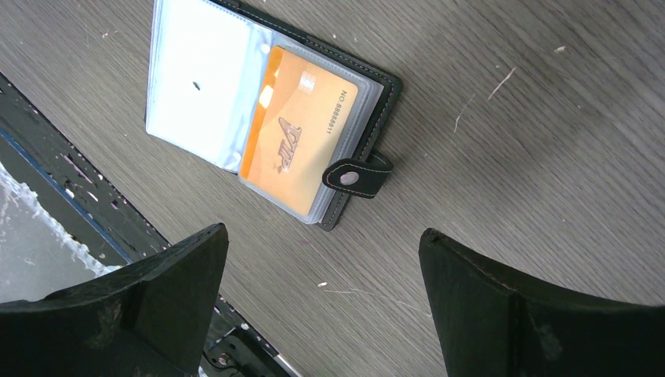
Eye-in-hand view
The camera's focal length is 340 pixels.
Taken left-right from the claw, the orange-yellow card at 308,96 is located 7 millimeters to the left.
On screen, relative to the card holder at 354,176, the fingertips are lower.
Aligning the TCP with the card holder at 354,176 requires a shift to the right.
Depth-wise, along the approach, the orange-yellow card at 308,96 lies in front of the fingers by 73 millimeters.
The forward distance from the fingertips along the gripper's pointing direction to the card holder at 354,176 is 31 millimeters.
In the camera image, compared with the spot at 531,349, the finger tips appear higher.
